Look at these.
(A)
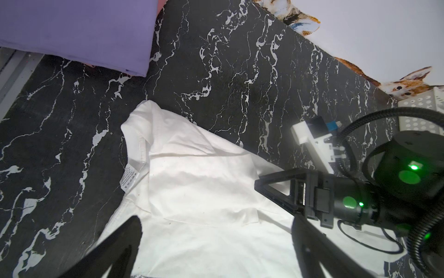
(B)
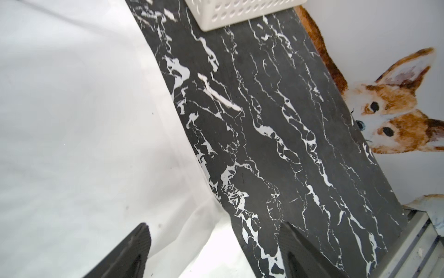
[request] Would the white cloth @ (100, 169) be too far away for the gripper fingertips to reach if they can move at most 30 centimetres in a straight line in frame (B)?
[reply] no
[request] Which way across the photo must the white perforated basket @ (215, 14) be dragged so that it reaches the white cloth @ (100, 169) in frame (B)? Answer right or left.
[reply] left
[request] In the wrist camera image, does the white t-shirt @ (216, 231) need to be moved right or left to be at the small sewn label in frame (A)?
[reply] left
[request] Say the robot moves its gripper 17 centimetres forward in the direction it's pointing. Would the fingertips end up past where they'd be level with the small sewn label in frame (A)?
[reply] yes
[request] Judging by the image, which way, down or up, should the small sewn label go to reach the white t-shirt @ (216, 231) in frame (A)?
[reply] down
